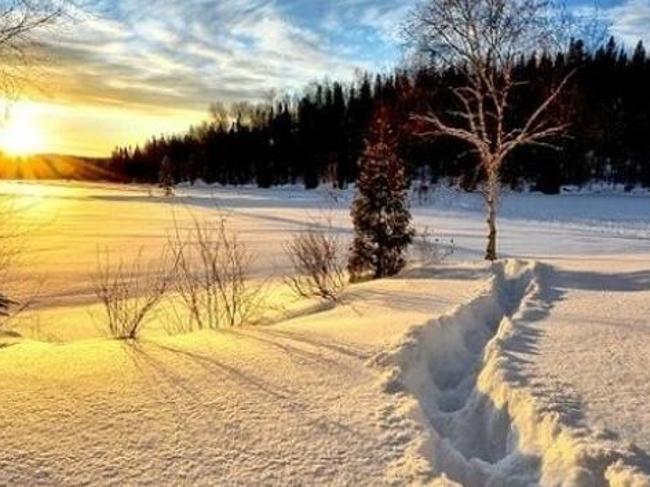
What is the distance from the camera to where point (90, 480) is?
2967 millimetres

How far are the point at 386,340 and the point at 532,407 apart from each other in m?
1.83

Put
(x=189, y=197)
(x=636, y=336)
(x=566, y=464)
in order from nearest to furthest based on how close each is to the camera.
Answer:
(x=566, y=464)
(x=636, y=336)
(x=189, y=197)

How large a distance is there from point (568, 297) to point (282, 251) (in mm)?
9288

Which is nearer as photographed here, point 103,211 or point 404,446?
point 404,446

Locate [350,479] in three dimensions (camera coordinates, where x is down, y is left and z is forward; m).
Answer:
(1.08, -0.12, 2.95)

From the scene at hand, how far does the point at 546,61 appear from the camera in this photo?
14.0m

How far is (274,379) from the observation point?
431 cm

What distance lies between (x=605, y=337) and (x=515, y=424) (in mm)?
2018

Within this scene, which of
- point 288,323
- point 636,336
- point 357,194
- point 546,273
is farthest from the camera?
point 357,194

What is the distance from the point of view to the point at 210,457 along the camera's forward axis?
10.4 ft

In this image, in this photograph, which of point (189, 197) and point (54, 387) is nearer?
point (54, 387)

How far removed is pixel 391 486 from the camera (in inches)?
113

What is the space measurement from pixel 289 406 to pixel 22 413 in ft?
4.83

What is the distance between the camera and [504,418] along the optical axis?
3738 mm

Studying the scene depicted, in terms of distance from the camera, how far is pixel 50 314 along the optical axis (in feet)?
30.6

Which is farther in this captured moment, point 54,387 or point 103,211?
point 103,211

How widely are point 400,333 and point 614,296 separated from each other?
10.3ft

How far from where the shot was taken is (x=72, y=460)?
3165 mm

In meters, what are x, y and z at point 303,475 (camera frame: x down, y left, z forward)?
(1.07, 0.10, 2.99)

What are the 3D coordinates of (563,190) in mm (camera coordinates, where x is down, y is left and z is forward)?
(-3588, -16156, 42608)

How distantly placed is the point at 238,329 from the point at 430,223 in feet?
63.1

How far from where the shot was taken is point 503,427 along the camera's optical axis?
3.69 m
